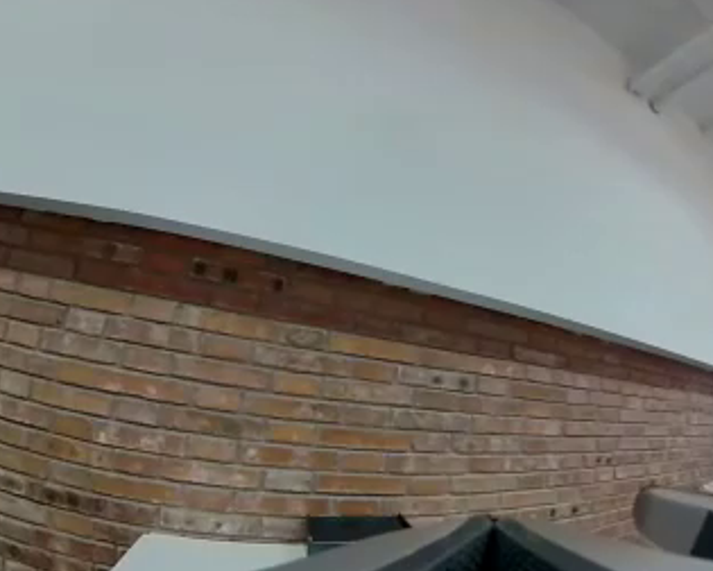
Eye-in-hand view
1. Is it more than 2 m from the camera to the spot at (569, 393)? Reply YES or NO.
NO
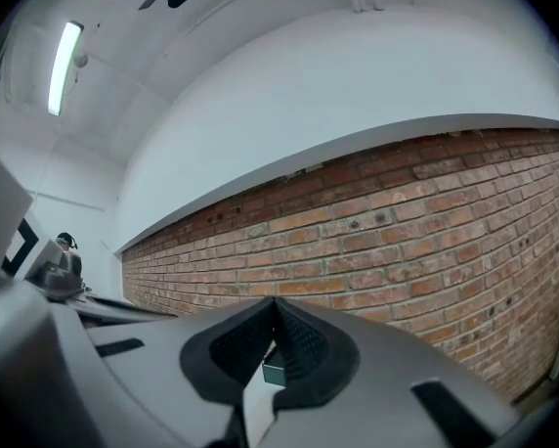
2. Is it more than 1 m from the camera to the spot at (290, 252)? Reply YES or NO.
NO
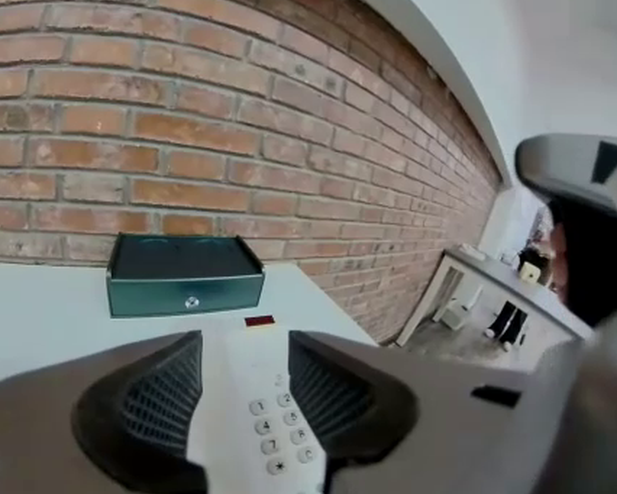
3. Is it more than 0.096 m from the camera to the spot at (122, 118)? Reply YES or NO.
YES
